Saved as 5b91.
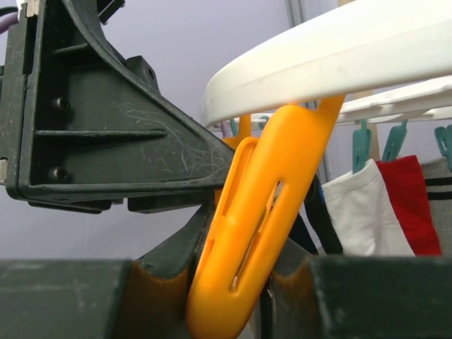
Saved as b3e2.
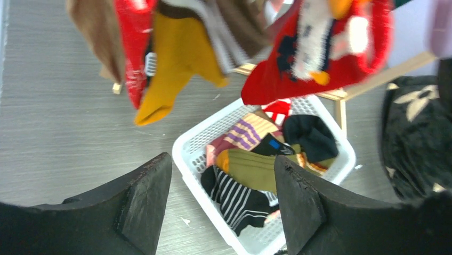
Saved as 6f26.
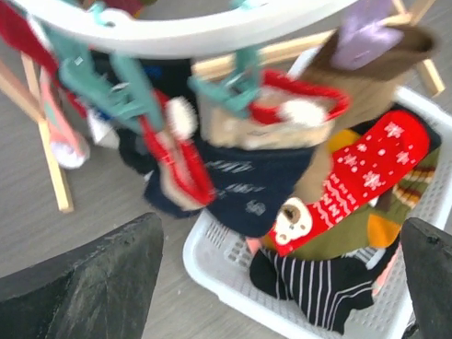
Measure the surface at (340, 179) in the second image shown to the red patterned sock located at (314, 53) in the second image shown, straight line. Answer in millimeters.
448 millimeters

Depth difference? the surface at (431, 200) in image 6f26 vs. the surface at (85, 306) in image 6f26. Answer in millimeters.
396 millimeters

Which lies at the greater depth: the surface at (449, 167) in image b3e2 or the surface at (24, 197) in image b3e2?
The surface at (449, 167) in image b3e2

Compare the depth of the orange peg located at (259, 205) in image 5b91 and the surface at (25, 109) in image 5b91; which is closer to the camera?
The orange peg located at (259, 205) in image 5b91

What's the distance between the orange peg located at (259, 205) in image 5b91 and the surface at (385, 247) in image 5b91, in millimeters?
288 millimeters

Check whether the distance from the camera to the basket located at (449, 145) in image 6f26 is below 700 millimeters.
Yes

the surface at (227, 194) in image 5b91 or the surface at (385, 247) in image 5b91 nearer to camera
The surface at (227, 194) in image 5b91

